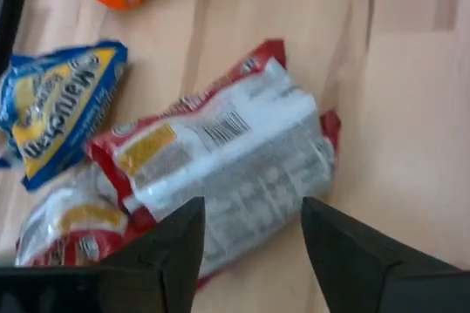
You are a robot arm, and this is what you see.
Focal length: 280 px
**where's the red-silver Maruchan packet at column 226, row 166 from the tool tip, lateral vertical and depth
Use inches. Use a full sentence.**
The arm brings its fingertips to the red-silver Maruchan packet at column 226, row 166 by translating the gripper 0.4 inches left, 0.0 inches up and 1.7 inches forward.

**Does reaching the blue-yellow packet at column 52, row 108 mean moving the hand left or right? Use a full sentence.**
Relative to my fingers, the blue-yellow packet at column 52, row 108 is on my left.

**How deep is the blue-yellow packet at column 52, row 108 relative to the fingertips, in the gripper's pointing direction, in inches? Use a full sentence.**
The forward offset of the blue-yellow packet at column 52, row 108 from the gripper's fingertips along the gripper's pointing direction is 4.0 inches.

